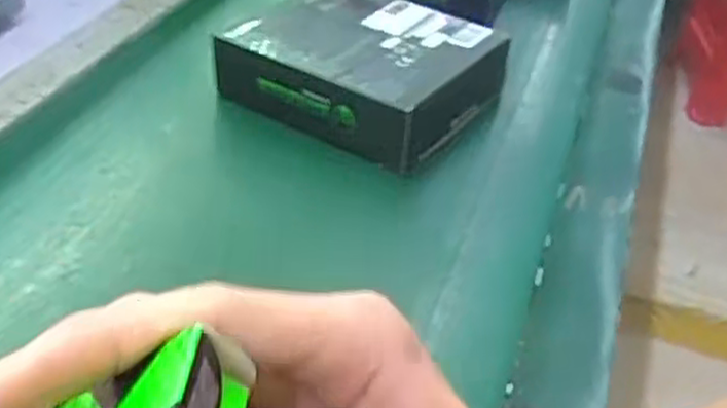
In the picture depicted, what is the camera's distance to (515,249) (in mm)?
745

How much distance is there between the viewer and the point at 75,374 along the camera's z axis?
15.0 cm

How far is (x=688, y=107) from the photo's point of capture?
1.925m

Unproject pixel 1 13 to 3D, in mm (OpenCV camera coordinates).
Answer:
(-318, -167, 693)

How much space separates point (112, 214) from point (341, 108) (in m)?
0.173

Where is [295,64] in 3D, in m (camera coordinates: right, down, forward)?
(-0.051, -0.105, 0.592)

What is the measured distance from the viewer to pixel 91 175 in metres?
0.539

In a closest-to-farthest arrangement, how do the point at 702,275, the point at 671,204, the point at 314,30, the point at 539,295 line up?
the point at 539,295
the point at 314,30
the point at 702,275
the point at 671,204

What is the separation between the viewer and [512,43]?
2.137ft

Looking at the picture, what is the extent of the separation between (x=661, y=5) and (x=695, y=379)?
91.0cm

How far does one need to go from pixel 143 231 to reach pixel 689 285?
49.54 inches

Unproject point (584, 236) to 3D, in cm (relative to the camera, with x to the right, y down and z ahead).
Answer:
(14.9, 2.2, 53.4)

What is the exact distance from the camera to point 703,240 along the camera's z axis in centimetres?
167.2

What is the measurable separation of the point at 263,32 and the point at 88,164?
0.540 ft

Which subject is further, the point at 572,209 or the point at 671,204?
the point at 671,204

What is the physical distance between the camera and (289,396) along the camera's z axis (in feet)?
0.606

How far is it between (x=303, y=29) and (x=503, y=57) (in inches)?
6.28

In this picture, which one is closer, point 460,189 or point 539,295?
point 539,295

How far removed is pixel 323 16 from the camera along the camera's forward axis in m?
0.652

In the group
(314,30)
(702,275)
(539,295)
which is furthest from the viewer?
(702,275)

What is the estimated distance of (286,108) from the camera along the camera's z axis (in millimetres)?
591

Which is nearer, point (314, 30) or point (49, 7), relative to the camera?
point (314, 30)

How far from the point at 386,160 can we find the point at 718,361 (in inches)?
46.14
